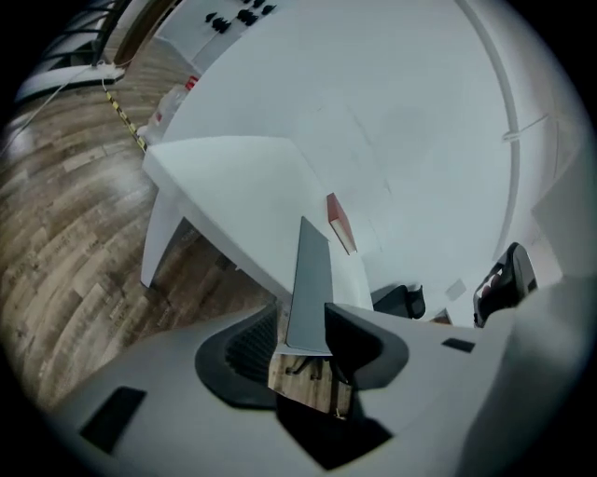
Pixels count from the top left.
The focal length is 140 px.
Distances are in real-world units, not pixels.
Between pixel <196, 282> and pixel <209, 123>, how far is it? approximately 32.2 inches
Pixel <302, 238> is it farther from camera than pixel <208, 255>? no
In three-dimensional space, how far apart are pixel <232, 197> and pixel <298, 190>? approximately 8.0 inches
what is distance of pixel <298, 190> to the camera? approximately 12.0 inches
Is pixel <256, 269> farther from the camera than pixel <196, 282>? no
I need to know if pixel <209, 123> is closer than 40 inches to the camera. yes
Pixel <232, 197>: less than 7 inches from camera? yes
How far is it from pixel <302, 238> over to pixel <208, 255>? approximately 31.2 inches
